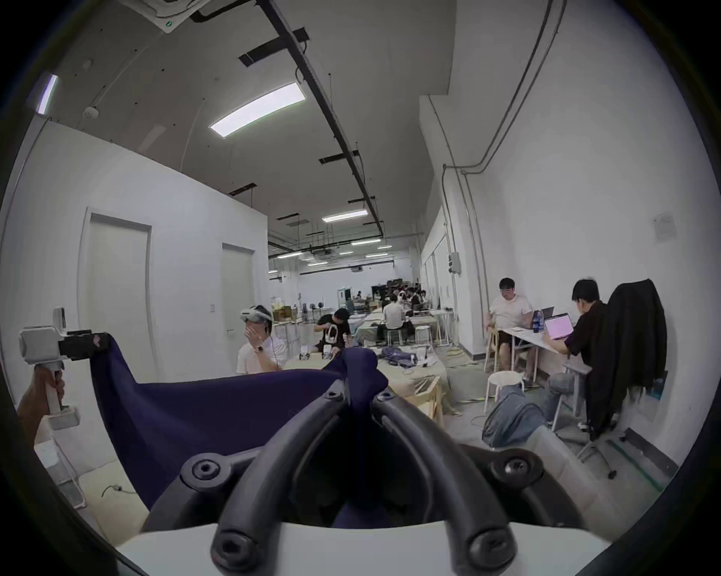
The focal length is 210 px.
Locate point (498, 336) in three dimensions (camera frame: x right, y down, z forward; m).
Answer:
(1.672, 0.578, 2.199)

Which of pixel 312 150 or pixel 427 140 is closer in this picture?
pixel 427 140

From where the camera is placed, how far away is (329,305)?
8004mm

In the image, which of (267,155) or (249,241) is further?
(267,155)

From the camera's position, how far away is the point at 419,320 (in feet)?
17.55

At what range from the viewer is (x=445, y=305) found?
16.705 ft

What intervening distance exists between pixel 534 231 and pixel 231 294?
4.18m

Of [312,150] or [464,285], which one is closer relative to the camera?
[464,285]

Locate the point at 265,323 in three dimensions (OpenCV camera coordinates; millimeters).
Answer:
(-720, 259, 1503)

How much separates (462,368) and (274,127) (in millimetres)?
6072

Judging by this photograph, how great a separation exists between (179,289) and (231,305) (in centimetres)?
96.2

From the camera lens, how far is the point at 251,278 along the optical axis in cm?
334.8

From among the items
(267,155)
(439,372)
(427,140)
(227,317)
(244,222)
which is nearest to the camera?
(439,372)

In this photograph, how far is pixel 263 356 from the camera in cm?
138.3

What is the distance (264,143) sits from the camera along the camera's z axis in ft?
13.58

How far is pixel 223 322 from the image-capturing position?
257.0cm

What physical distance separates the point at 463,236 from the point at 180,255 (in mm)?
4014

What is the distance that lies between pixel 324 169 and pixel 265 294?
14.558 feet

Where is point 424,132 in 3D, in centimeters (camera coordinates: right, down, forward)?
(146.9, -359.4, 392.0)

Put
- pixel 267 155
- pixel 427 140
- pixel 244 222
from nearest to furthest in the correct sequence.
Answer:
pixel 244 222 → pixel 427 140 → pixel 267 155

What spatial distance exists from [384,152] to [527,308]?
5410 mm

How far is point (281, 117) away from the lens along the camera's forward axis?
11.314ft

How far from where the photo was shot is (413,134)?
452.7cm
